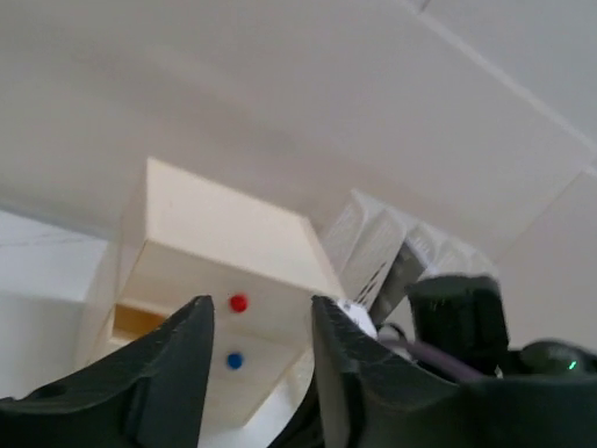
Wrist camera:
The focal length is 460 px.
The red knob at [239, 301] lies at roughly 46.0 centimetres from the camera.
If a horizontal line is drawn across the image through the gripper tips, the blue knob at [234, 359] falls below it.
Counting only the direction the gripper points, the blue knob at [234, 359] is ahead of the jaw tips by 14.9 centimetres.
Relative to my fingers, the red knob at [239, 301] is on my left.
